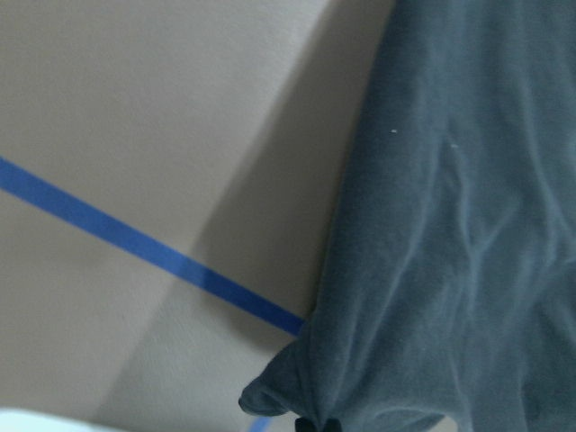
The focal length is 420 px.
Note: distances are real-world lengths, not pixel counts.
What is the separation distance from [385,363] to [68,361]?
12.8 cm

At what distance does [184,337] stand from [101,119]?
0.320 feet

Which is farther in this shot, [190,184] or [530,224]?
[530,224]

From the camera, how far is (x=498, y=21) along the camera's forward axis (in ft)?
0.748

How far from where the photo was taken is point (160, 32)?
154 millimetres

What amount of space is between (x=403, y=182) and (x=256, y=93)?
3.00 inches

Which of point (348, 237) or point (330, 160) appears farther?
point (330, 160)

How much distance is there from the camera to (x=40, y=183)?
0.480ft

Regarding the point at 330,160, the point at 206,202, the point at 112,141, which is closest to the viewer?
the point at 112,141

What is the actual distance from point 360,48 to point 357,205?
7.4 cm

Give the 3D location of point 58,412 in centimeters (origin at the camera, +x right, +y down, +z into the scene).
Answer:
(-9.2, 7.8, 16.7)

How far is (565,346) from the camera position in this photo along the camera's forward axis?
0.272 meters

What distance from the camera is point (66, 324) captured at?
161mm

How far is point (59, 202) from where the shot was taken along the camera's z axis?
151mm

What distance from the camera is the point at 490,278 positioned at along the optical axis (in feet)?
0.805

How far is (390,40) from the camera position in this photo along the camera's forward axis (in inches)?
7.70

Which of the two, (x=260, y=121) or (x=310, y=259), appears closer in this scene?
(x=260, y=121)

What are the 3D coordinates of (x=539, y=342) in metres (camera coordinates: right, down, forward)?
(0.164, 0.081, 0.272)

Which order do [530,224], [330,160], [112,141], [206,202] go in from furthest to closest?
[530,224]
[330,160]
[206,202]
[112,141]

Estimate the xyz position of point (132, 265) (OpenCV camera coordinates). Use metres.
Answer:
(-0.062, 0.019, 0.168)

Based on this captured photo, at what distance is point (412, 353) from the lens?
187mm

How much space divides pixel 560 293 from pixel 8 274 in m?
0.305

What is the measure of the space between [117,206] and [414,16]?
0.158 metres
